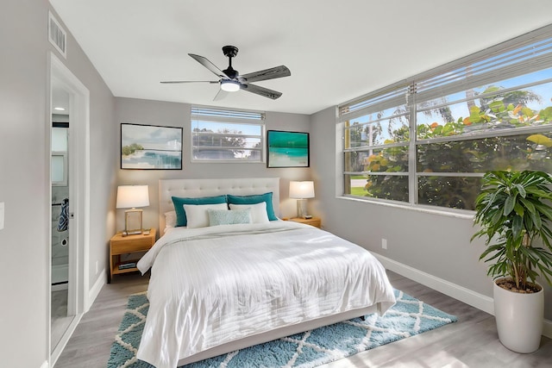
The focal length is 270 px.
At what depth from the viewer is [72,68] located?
7.38ft

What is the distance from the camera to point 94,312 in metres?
2.63

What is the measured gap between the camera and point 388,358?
198cm

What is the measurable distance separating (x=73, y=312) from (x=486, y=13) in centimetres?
432

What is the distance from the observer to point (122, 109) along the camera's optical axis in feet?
13.0

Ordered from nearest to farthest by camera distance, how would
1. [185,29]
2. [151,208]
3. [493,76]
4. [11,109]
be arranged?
[11,109] < [185,29] < [493,76] < [151,208]

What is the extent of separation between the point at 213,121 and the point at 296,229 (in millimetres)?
2414

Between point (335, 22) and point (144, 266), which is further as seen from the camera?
point (144, 266)

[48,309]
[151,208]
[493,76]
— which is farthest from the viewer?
[151,208]

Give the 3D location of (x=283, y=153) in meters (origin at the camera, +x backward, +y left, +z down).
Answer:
(-5.02, -0.14, -0.57)

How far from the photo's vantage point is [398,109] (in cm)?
362

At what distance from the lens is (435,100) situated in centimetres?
313

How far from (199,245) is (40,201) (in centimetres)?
135

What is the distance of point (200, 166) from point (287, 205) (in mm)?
1755

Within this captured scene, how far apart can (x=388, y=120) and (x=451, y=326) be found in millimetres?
2574

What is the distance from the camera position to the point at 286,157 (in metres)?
5.05

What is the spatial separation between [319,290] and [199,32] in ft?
7.64

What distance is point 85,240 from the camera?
2617mm

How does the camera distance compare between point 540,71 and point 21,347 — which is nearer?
point 21,347

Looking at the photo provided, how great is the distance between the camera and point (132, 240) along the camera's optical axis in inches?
135

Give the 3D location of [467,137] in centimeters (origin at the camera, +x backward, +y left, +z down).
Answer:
(-283, -202, -49)

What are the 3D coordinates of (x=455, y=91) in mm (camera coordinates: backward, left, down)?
(-2916, -1957, -1004)

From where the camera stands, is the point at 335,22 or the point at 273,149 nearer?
the point at 335,22
